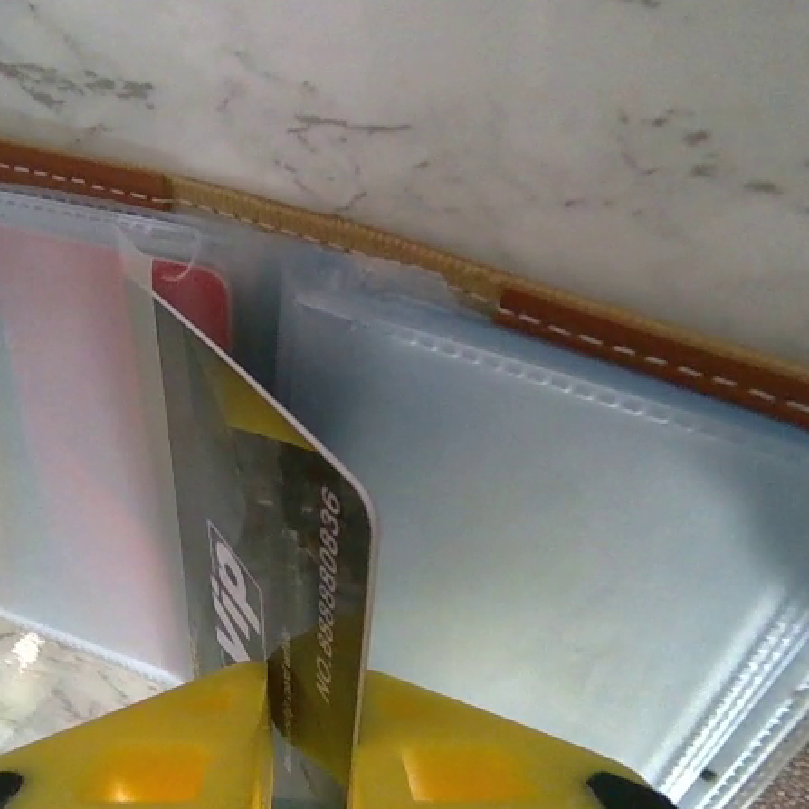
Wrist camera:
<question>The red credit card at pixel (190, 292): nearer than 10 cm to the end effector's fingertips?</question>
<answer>Yes.</answer>
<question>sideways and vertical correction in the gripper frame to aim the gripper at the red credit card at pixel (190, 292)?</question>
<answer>1.4 cm left, then 5.1 cm up.</answer>
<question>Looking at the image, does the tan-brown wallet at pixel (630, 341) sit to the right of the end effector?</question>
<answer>Yes.</answer>
